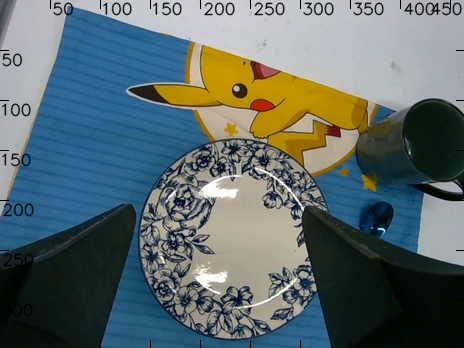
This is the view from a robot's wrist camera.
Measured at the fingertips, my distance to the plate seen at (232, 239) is 17.8 cm.
